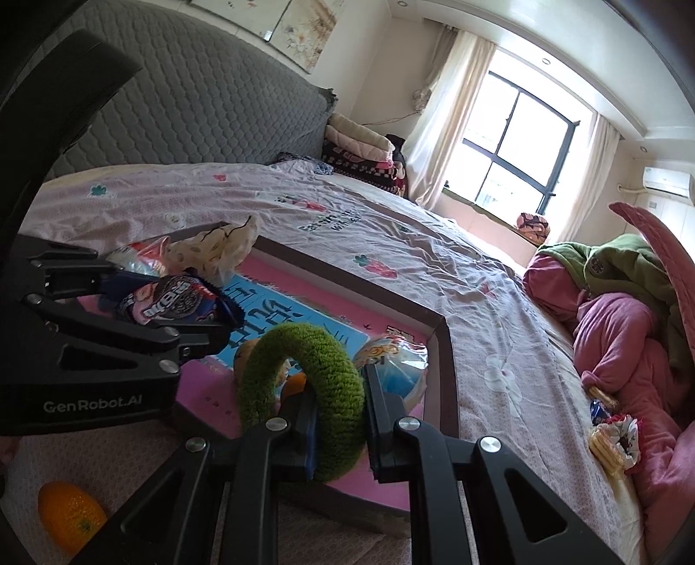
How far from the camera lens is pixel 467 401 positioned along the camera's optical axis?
0.709ft

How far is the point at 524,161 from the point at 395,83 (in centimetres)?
191.6

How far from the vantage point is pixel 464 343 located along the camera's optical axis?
314 millimetres

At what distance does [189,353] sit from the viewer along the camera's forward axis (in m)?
0.106

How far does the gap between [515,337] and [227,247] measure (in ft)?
1.454

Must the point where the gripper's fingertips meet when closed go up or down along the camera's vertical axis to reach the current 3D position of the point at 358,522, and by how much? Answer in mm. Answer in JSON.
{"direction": "down", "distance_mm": 70}

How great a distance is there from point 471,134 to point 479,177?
0.599 m

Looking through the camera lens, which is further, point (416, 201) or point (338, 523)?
point (416, 201)

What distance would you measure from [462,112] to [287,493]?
299.9 centimetres

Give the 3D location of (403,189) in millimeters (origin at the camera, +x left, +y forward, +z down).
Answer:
(-537, 2261, -1058)

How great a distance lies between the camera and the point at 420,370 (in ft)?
0.475

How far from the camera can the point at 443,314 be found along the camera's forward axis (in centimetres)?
36.6

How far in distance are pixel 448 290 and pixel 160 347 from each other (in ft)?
1.477

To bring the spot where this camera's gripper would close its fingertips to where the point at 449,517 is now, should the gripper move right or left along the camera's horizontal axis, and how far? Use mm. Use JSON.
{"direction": "right", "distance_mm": 22}

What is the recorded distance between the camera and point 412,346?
16.3 centimetres

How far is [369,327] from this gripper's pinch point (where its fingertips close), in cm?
14.1

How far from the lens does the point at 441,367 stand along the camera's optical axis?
0.219 metres

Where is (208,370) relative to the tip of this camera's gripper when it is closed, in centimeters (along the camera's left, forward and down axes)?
(9.0, 2.4, 0.6)

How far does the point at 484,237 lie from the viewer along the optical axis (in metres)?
2.542

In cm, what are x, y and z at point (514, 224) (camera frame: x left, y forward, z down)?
(-183.8, 238.7, -87.0)

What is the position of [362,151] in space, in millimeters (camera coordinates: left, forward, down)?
(-119, 1659, -1078)

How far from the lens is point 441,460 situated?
61mm

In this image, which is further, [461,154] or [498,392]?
[461,154]

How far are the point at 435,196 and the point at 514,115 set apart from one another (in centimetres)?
189.8

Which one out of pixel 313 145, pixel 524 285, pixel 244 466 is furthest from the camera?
pixel 313 145

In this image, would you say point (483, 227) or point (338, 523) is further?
point (483, 227)

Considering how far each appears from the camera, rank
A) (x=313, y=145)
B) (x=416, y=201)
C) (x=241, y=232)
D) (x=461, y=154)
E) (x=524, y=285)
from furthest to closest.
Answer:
(x=461, y=154) > (x=416, y=201) > (x=313, y=145) > (x=524, y=285) > (x=241, y=232)
